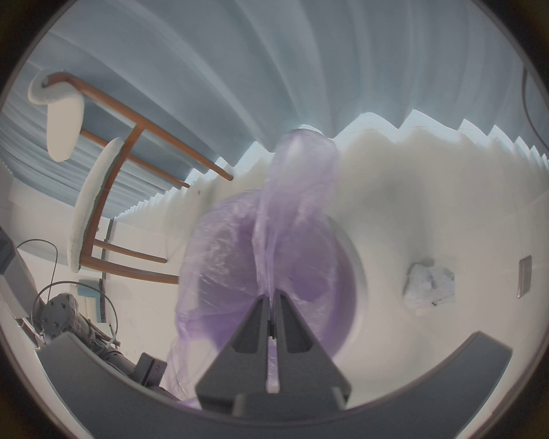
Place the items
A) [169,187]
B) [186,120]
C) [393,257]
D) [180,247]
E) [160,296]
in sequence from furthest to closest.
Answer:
[169,187], [180,247], [160,296], [186,120], [393,257]

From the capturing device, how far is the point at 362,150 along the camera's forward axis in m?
0.386

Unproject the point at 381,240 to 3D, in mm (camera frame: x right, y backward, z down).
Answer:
(258, -308, 50)

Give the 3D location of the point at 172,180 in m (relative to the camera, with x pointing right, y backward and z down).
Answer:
(-0.531, -0.673, -0.207)

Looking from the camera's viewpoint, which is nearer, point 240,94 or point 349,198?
point 240,94

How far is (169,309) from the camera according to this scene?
1.504 feet

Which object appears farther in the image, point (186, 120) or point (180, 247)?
point (180, 247)

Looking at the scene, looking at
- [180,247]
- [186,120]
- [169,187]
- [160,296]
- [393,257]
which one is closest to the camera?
[393,257]

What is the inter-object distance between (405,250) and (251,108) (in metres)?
0.516

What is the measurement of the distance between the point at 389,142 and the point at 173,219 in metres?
1.011

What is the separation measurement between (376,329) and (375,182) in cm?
36.7

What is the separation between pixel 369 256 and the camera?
0.311 meters

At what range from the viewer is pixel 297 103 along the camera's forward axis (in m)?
0.367

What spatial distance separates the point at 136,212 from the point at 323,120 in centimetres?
169.1

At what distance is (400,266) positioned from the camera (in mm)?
270

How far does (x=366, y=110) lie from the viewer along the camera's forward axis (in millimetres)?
359

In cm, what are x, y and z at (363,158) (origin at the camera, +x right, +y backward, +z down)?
(26.5, -38.0, -18.1)

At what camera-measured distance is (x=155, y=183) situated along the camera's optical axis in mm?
706

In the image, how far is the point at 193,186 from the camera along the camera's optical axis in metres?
0.721

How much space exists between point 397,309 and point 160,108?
2.630 feet

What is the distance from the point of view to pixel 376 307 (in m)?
0.268

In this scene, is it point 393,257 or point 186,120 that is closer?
point 393,257

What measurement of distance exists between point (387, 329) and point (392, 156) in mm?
451
